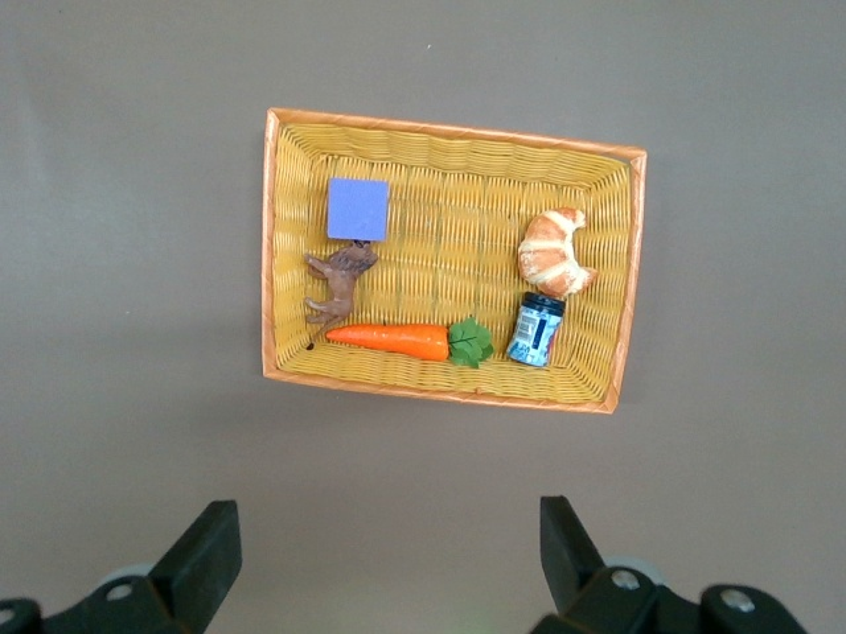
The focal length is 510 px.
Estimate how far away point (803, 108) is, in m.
0.565
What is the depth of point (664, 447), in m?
0.620
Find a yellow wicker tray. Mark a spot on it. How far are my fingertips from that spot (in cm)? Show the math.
Where the fingertips would meet: at (392, 505), depth ≈ 16.4 cm
Yellow wicker tray: at (455, 385), depth ≈ 56.7 cm
Forward = object depth − fingertip depth = 56.7 − 16.4 = 40.3 cm
Right of the fingertips ≈ 4.3 cm
Down from the fingertips ≈ 1.3 cm
Distance = √(forward² + right² + down²) = √(40.3² + 4.3² + 1.3²) = 40.5 cm
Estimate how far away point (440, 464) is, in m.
0.619
